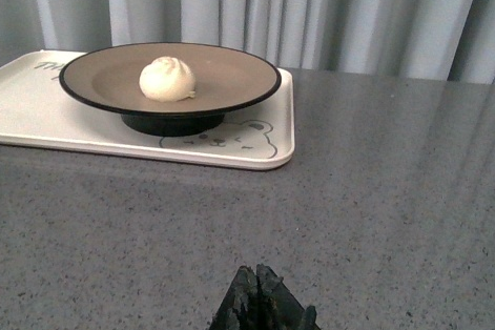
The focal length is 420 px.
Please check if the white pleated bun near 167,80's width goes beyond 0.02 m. yes
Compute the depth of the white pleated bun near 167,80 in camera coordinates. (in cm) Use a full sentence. Measured from the camera, the white pleated bun near 167,80 is 41.8 cm away.
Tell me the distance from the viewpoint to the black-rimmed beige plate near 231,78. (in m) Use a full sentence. Along the camera's viewing axis, the black-rimmed beige plate near 231,78 is 0.480 m out.
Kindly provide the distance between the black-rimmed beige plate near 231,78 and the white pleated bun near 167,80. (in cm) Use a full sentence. The estimated distance from the white pleated bun near 167,80 to the black-rimmed beige plate near 231,78 is 9.3 cm.
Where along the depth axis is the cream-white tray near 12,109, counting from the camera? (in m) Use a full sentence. Looking through the camera, the cream-white tray near 12,109 is about 0.465 m away.
